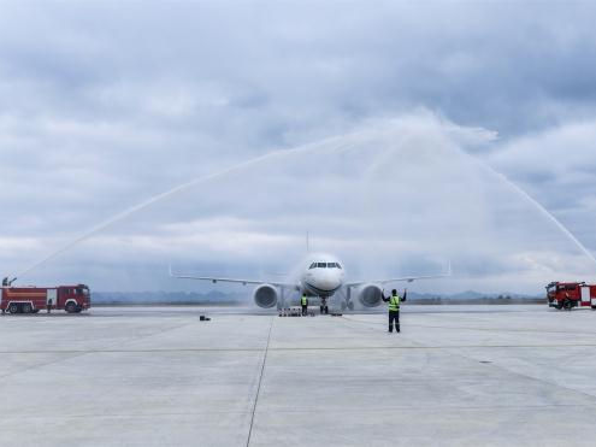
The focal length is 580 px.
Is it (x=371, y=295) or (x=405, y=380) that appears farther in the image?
(x=371, y=295)

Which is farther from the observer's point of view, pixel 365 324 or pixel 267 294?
pixel 267 294

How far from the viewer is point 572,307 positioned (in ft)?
169

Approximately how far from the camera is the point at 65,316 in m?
44.7

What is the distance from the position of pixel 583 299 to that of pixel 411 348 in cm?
3820

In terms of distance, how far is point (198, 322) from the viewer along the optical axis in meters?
33.8

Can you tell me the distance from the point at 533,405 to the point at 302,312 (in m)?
32.5

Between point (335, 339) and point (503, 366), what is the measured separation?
339 inches

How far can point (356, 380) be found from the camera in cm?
1161

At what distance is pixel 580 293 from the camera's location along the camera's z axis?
162 ft

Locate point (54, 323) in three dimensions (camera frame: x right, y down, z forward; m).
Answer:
(-14.01, 5.77, 33.91)

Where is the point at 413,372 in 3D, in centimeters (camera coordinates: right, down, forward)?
(252, 325, 1248)

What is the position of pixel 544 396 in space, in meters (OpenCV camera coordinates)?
(4.11, 2.89, 9.47)

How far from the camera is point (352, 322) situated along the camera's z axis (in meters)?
32.2

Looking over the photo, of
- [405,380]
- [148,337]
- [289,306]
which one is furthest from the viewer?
[289,306]

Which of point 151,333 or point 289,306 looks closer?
point 151,333

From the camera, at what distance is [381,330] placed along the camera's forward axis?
82.7 feet

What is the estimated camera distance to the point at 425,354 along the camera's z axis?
1582 centimetres

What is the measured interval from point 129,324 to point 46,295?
20.2 m

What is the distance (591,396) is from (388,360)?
583cm

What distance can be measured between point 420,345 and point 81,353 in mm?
10402

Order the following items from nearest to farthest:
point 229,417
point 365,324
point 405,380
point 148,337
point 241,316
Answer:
point 229,417, point 405,380, point 148,337, point 365,324, point 241,316

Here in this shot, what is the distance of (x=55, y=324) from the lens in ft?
107
